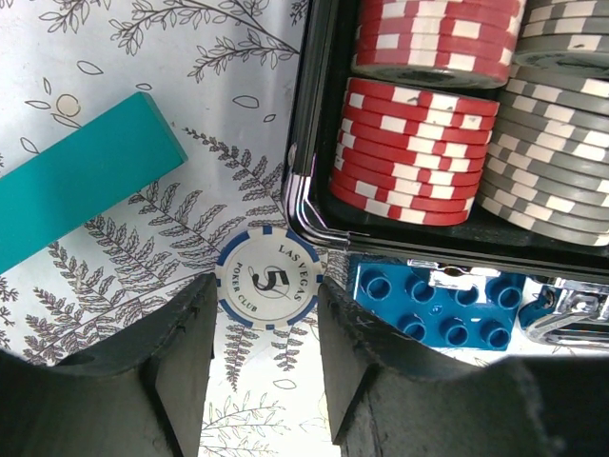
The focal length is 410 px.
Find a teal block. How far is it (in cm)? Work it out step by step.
Pixel: (66, 181)
Edge pixels: (44, 150), (87, 220)
Size in the image = sqrt((87 - 44)^2 + (220 - 150)^2) = 82 px
Real size: about 2.4 cm
Depth = focal length * real size / size in the image = 410 * 2.4 / 82 = 12.0 cm
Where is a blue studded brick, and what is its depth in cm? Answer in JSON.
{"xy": [427, 305], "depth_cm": 14.8}
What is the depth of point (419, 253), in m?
0.11
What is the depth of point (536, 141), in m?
0.10
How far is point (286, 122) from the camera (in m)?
0.14
